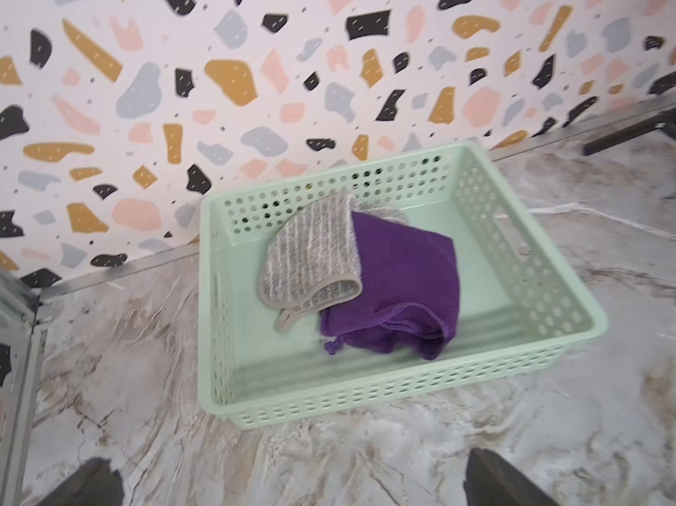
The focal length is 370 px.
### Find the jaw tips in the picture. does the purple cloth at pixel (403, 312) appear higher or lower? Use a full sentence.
The purple cloth at pixel (403, 312) is higher in the picture.

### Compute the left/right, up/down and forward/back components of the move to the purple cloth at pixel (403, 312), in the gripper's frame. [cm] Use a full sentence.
In the gripper's own frame, the offset from the fingertips to the purple cloth at pixel (403, 312) is 11.0 centimeters right, 12.3 centimeters down and 24.7 centimeters forward.

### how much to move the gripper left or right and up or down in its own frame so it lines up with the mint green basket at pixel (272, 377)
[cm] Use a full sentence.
The sideways and vertical offset from the gripper's axis to the mint green basket at pixel (272, 377) is 2.3 centimeters left and 18.7 centimeters down.

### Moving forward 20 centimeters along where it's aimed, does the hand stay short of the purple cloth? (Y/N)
Y

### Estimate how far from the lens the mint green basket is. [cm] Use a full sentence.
The range from the camera to the mint green basket is 38.2 centimeters.

